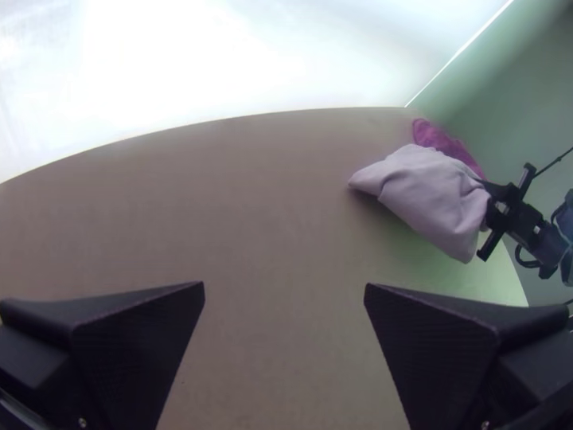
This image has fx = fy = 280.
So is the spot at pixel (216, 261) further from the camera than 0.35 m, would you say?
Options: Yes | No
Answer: No
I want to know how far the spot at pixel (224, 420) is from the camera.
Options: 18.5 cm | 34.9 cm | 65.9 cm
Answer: 18.5 cm
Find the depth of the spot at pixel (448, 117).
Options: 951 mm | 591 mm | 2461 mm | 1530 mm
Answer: 1530 mm
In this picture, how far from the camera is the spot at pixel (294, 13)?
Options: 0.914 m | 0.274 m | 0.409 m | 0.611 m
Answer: 0.409 m
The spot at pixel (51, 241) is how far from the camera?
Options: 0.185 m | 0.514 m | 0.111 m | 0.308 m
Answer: 0.185 m
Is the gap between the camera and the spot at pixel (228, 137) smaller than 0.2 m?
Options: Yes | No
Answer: No
